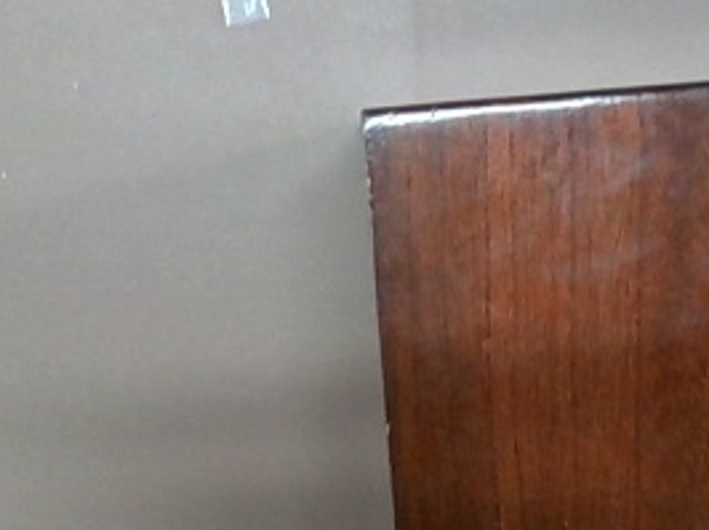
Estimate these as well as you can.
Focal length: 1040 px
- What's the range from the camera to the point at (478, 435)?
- That's 37.2 centimeters.
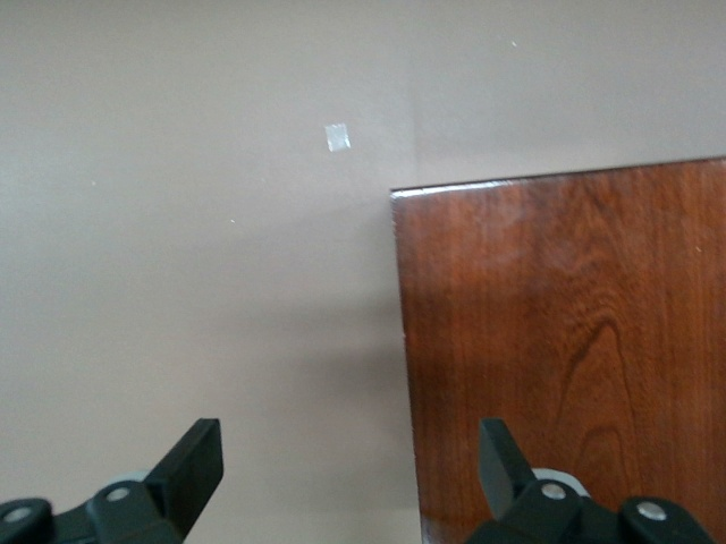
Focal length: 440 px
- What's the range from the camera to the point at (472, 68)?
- That's 51.1 centimeters.
